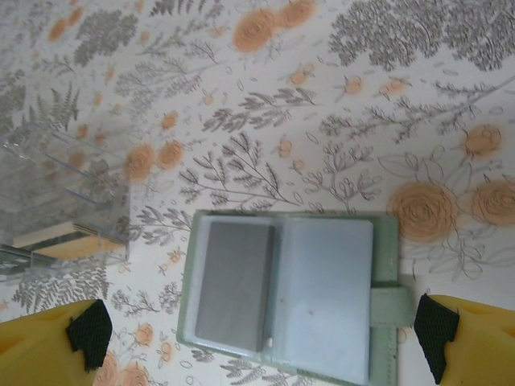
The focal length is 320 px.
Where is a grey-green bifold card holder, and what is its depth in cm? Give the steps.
Position in the image: (294, 293)
Edge pixels: (182, 294), (412, 301)
Size in pixels = √((412 − 182)² + (301 − 294)²) = 230 px
Real size ≈ 16.4 cm
Distance from the camera = focal length × real size / size in pixels = 320 × 16.4 / 230 = 22.8 cm
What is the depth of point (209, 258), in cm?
23.8
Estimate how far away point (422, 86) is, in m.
0.213
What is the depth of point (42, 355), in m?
0.067
